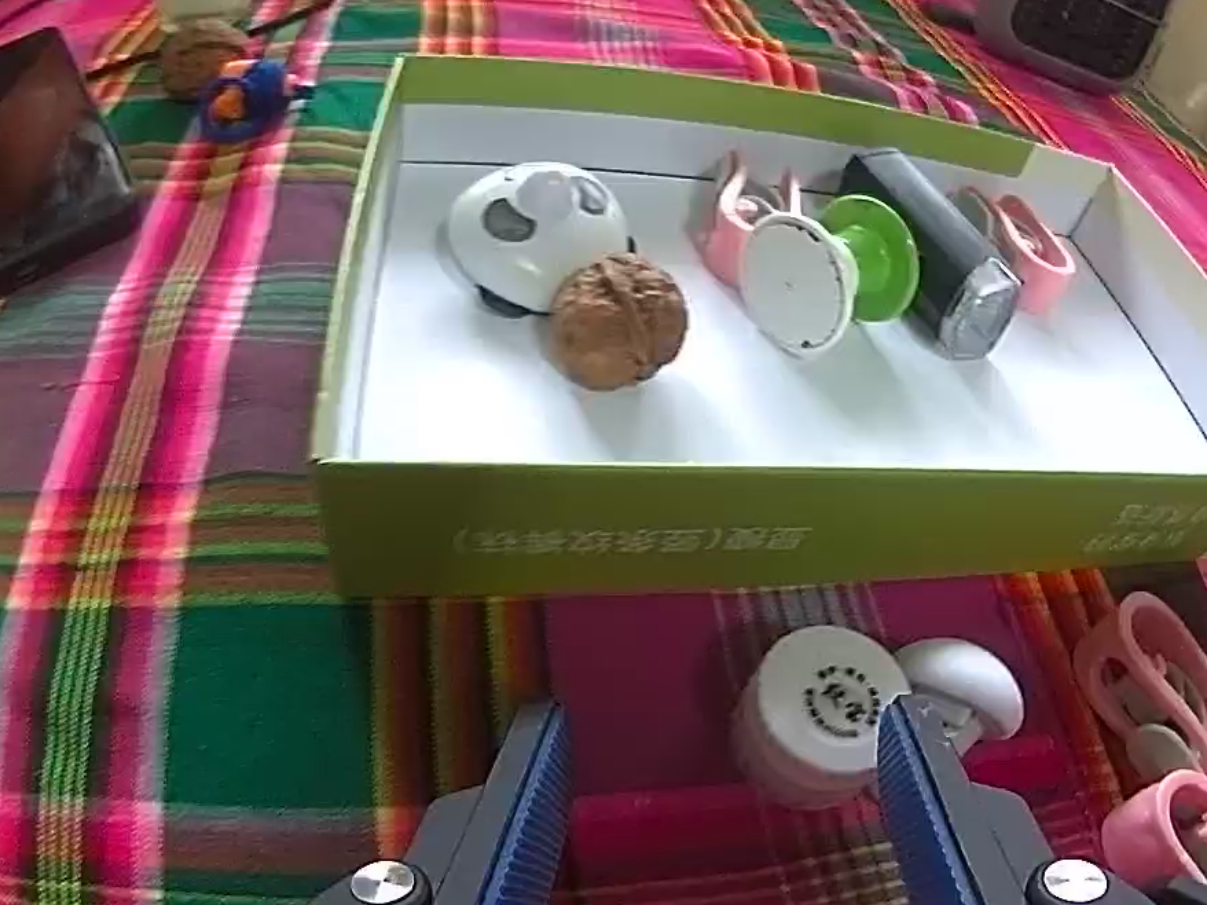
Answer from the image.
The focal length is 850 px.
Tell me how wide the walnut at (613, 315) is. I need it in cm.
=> About 2.9 centimeters across.
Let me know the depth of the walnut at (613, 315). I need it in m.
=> 0.166 meters, roughly.
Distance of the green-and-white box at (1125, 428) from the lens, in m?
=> 0.223 meters.
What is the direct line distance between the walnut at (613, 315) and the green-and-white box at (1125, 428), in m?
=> It comes to 0.149 meters.
